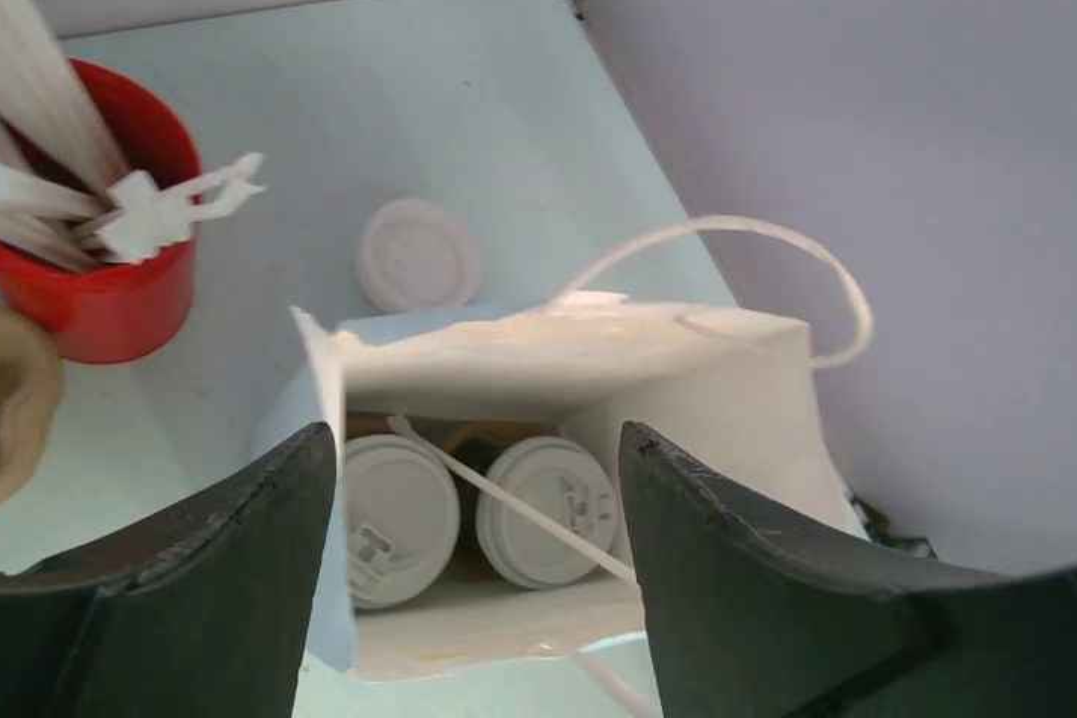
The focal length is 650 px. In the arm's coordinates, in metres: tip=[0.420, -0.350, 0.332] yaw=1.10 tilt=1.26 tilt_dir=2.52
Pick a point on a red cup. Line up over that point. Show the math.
Red cup: at (113, 309)
Spot straight below the gripper: (271, 533)
Offset right in the picture ≈ -0.100 m
Offset up in the picture ≈ 0.096 m
Picture right, in the arm's axes = (cos(yaw), sin(yaw)) = (cos(1.10), sin(1.10)) = (0.454, 0.891)
Picture up, in the arm's axes = (-sin(yaw), cos(yaw)) = (-0.891, 0.454)
Move = offset right · picture right + offset up · picture up = -0.100 · (0.454, 0.891) + 0.096 · (-0.891, 0.454) = (-0.131, -0.046) m
Goal = tip + move = (0.420, -0.350) + (-0.131, -0.046) = (0.289, -0.396) m
Length of the move = √((-0.131)² + (-0.046)²) = 0.139 m
Lined up before moving (within 0.02 m)? 0.139 ≥ 0.02, so no
